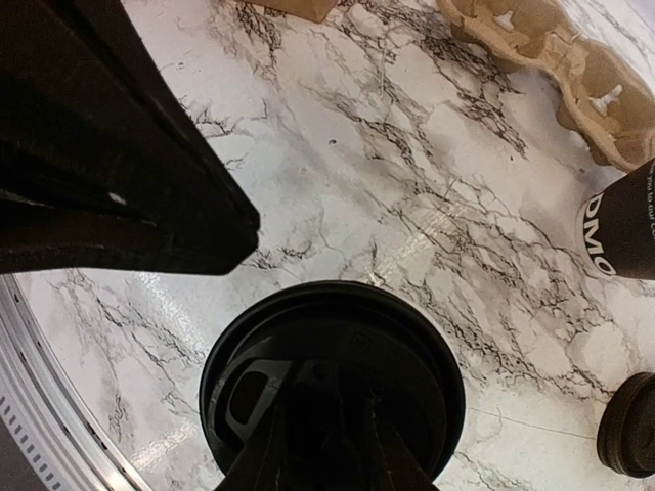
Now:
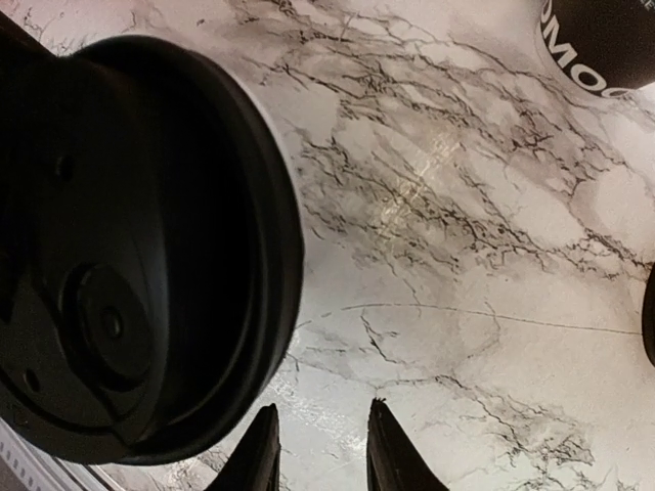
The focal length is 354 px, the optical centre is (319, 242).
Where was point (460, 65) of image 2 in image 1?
[520, 238]
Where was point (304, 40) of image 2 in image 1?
[417, 191]
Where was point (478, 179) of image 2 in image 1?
[512, 325]
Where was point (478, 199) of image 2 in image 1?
[508, 339]
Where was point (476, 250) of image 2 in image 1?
[499, 373]
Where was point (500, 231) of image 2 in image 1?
[517, 362]
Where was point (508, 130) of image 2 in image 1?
[539, 292]
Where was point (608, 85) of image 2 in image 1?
[617, 274]
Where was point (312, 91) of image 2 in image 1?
[416, 239]
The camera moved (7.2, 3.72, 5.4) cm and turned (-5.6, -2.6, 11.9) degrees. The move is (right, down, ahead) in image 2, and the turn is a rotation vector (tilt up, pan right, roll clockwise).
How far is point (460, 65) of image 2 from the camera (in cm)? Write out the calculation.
Same point in image 1: (520, 238)
Lens distortion: too large to triangulate
Estimated depth ≈ 15.6 cm
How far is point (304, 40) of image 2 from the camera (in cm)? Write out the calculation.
Same point in image 1: (417, 191)
Lens distortion: too large to triangulate
Estimated depth ≈ 16.5 cm
